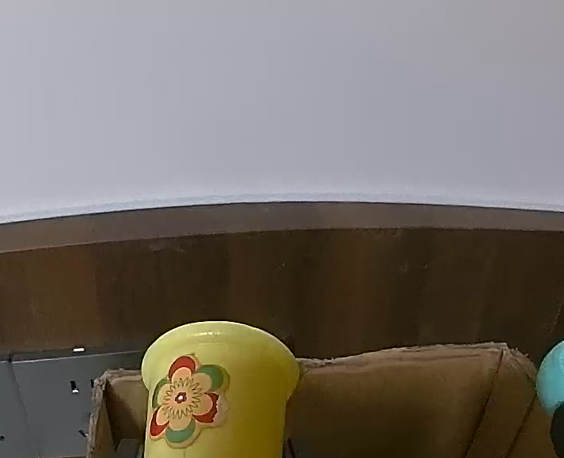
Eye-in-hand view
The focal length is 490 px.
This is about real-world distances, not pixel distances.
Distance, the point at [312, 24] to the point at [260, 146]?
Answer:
about 8.3 cm
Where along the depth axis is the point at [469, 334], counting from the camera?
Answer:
about 33.6 cm
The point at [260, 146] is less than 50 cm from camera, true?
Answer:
yep
